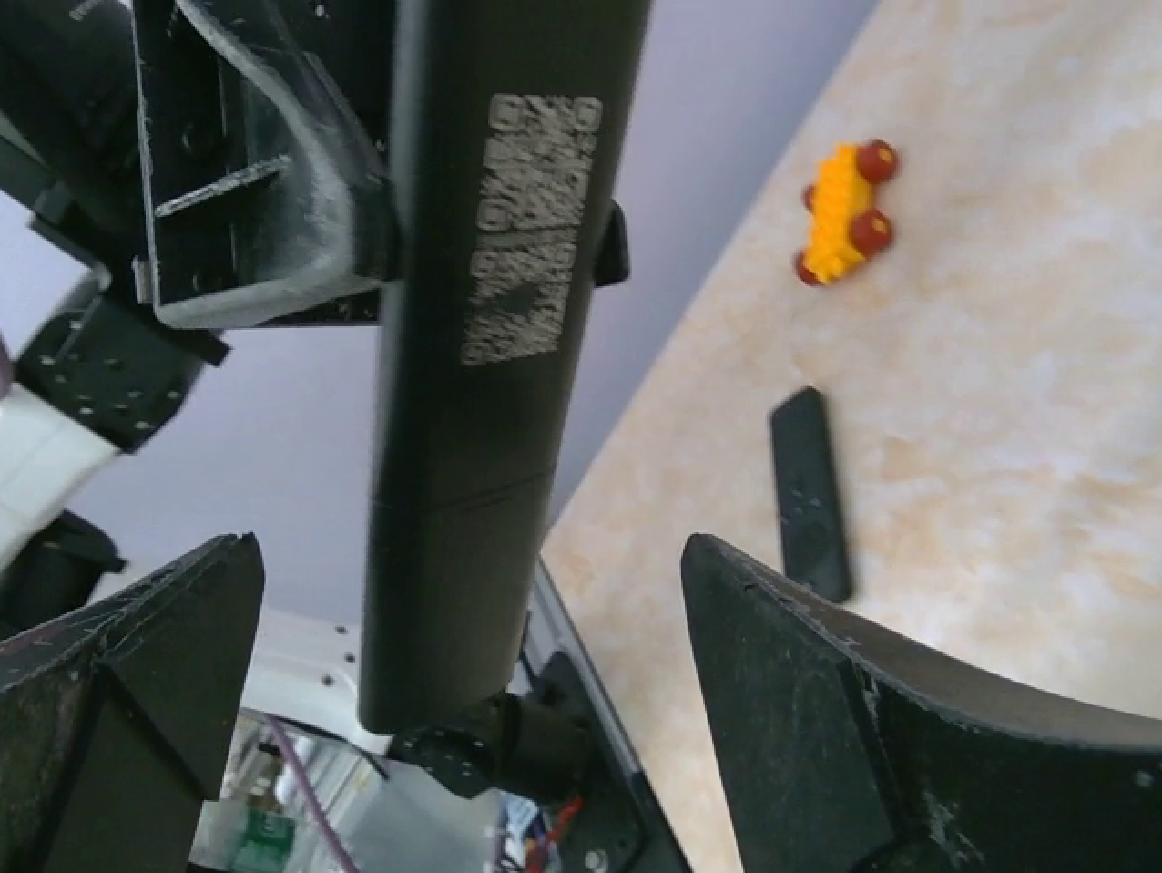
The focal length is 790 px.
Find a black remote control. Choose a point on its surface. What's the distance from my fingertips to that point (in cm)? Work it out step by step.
Where the fingertips would meet: at (465, 551), depth ≈ 14.9 cm
Black remote control: at (816, 554), depth ≈ 42.7 cm
Ahead = object depth - fingertip depth = 42.7 - 14.9 = 27.8 cm
Right of the fingertips ≈ 18.4 cm
Down from the fingertips ≈ 4.0 cm
Total distance = √(ahead² + right² + down²) = √(27.8² + 18.4² + 4.0²) = 33.6 cm
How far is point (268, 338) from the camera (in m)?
0.72
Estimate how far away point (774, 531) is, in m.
0.48
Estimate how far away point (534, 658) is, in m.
0.68
